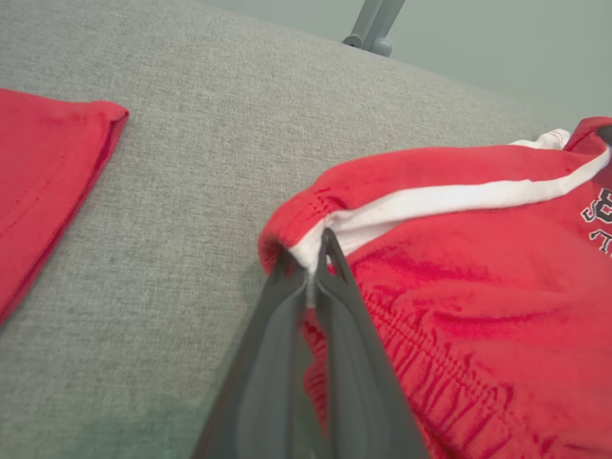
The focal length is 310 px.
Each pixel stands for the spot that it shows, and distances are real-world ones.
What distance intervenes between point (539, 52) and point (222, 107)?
0.738 m

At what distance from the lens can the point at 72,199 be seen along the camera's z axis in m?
0.100

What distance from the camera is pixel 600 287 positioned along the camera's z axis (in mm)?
171

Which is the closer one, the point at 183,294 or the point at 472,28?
the point at 183,294

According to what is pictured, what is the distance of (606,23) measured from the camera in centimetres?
55.6

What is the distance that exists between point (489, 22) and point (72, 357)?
722 millimetres

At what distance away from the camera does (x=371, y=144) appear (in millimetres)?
171

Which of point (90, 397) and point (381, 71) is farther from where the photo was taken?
point (381, 71)

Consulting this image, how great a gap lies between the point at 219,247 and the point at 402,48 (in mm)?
594

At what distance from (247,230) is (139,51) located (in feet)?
0.367

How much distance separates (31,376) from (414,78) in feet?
0.901

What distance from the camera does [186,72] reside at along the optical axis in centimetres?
15.3

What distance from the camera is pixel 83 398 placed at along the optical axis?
8.3cm

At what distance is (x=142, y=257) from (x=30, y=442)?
0.184ft

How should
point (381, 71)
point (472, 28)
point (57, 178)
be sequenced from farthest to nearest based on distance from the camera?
point (472, 28) > point (381, 71) > point (57, 178)

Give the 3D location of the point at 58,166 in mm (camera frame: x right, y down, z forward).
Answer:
(-85, -22, 102)

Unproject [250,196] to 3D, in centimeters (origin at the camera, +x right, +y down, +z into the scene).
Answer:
(-2.3, -1.4, 13.0)

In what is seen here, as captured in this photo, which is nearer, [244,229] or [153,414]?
[153,414]

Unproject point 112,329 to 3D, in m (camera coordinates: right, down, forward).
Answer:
(-0.058, 0.030, 0.093)

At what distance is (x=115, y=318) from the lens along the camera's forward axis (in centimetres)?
9.4

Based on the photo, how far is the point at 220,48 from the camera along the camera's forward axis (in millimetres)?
169

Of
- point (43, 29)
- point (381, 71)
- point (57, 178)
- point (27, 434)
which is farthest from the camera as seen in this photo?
point (381, 71)

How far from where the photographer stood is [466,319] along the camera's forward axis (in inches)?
4.99
